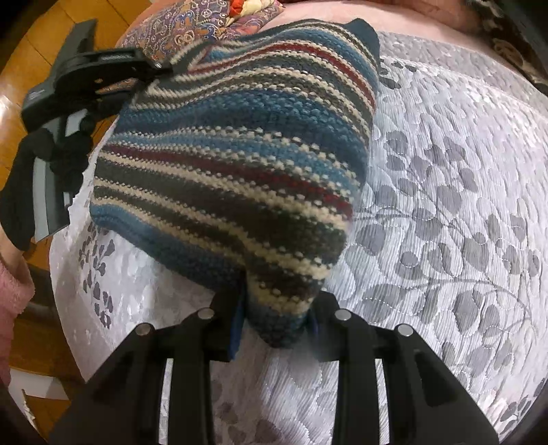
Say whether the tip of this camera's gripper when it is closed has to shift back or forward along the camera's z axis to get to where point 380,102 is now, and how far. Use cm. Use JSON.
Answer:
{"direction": "forward", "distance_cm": 3.4}

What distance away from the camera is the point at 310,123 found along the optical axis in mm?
84

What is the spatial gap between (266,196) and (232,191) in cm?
1.8

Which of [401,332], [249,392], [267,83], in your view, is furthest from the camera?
[249,392]

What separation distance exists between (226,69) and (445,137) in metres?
0.19

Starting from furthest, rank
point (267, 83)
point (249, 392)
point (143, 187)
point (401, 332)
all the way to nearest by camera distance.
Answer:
point (143, 187), point (249, 392), point (267, 83), point (401, 332)

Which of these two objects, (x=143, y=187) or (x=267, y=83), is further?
(x=143, y=187)

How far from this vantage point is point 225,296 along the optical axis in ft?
0.29

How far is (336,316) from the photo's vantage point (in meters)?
0.08

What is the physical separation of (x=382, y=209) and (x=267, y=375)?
13.9cm

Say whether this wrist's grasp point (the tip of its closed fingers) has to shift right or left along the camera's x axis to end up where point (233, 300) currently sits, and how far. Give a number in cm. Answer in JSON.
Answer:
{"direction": "left", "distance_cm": 1.9}

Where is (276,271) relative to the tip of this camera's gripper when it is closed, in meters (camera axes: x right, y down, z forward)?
(0.000, -0.017, -0.042)

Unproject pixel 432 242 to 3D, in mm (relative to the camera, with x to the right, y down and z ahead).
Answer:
(106, 12, 112)

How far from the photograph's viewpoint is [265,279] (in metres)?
0.09

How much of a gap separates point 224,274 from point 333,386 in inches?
3.92

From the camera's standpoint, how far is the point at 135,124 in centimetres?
14.8

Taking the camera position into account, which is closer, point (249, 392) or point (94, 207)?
point (249, 392)

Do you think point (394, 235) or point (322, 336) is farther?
point (394, 235)

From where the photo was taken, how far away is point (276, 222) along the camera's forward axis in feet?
0.28

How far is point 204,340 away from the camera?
6.5 centimetres

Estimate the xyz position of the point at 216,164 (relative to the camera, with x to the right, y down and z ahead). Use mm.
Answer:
(-28, -30, 97)

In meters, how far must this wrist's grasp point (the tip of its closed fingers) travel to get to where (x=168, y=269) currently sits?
0.11

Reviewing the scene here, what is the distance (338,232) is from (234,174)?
0.173 feet

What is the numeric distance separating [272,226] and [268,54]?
0.352 feet

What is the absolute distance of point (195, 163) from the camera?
106 mm

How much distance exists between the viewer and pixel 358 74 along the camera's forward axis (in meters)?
0.10

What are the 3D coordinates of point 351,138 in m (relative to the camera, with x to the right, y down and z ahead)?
(0.037, -0.041, 0.089)
